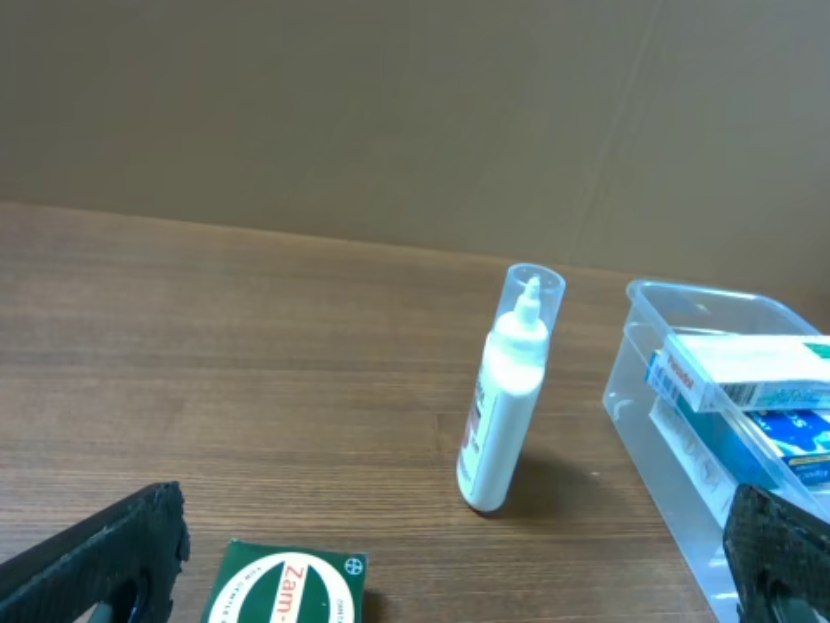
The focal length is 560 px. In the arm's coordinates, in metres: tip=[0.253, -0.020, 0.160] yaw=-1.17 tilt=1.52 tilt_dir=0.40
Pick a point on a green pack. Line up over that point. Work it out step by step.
Green pack: at (282, 585)
Spot straight below the gripper: below the picture
Gap right in the picture ≈ -0.054 m
Gap up in the picture ≈ 0.077 m
Picture right, in the arm's axes = (cos(yaw), sin(yaw)) = (cos(-1.17), sin(-1.17)) = (0.390, -0.921)
Picture up, in the arm's axes = (-sin(yaw), cos(yaw)) = (0.921, 0.390)
Move = gap right × picture right + gap up × picture up = -0.054 × (0.390, -0.921) + 0.077 × (0.921, 0.390) = (0.050, 0.080) m
Goal = tip + move = (0.253, -0.020) + (0.050, 0.080) = (0.303, 0.060) m
Length of the move = √(0.050² + 0.080²) = 0.094 m
Lined up before moving (within 0.02 m)? 0.094 ≥ 0.02, so no
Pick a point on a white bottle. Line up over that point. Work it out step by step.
White bottle: at (517, 343)
Spot straight below the gripper: below the picture
Gap right in the picture ≈ 0.037 m
Gap up in the picture ≈ 0.167 m
Picture right, in the arm's axes = (cos(yaw), sin(yaw)) = (cos(-1.17), sin(-1.17)) = (0.390, -0.921)
Picture up, in the arm's axes = (-sin(yaw), cos(yaw)) = (0.921, 0.390)
Move = gap right × picture right + gap up × picture up = 0.037 × (0.390, -0.921) + 0.167 × (0.921, 0.390) = (0.168, 0.031) m
Goal = tip + move = (0.253, -0.020) + (0.168, 0.031) = (0.421, 0.011) m
Length of the move = √(0.168² + 0.031²) = 0.171 m
Lined up before moving (within 0.02 m)? 0.171 ≥ 0.02, so no
